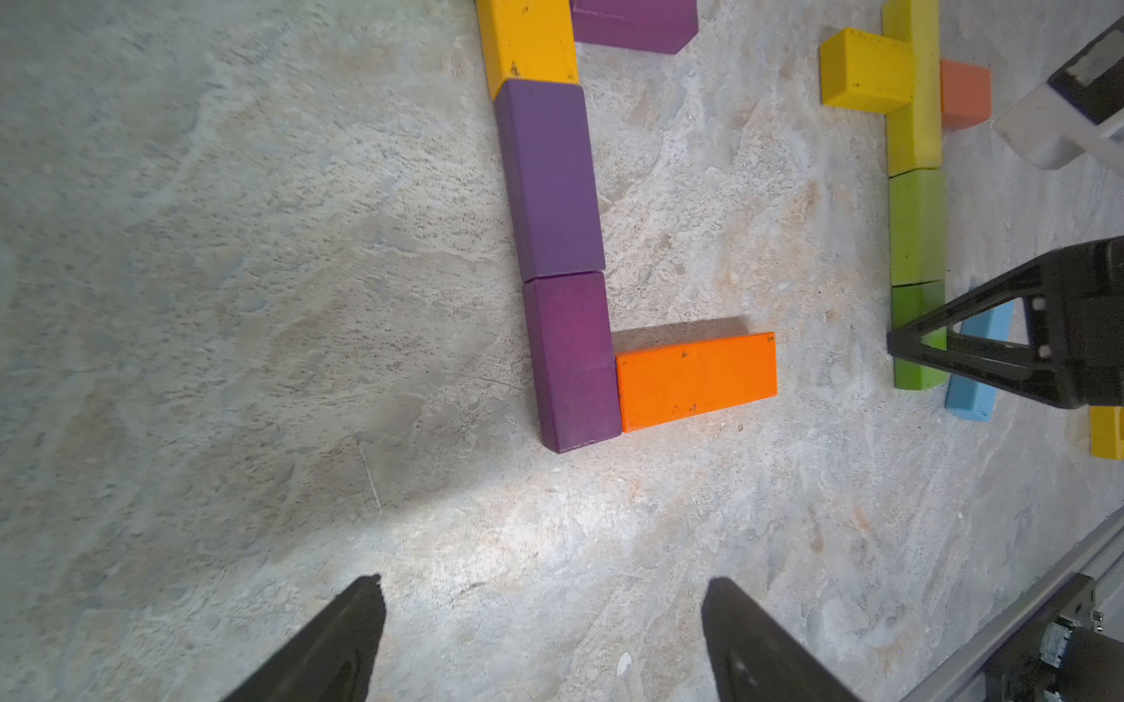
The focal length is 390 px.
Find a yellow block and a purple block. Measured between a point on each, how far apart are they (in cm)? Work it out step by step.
Yellow block: pixel (524, 27), depth ≈ 12.5 cm
Purple block: pixel (564, 303), depth ≈ 13.7 cm
Gap in the image plane ≈ 8.2 cm
Depth gap = 13.7 - 12.5 = 1.2 cm
Total distance = √(gap in the image plane² + depth gap²) = √(8.2² + 1.2²) = 8.3 cm
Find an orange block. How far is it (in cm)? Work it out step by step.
Pixel: (677, 381)
Edge pixels: (692, 343), (703, 412)
Size in pixels = √((703 - 692)² + (412 - 343)²) = 70 px
Actual size ≈ 2.8 cm
Depth = focal length · actual size / size in pixels = 390 · 2.8 / 70 = 15.6 cm
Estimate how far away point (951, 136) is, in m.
0.258
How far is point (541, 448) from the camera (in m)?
0.150
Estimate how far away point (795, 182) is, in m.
0.200
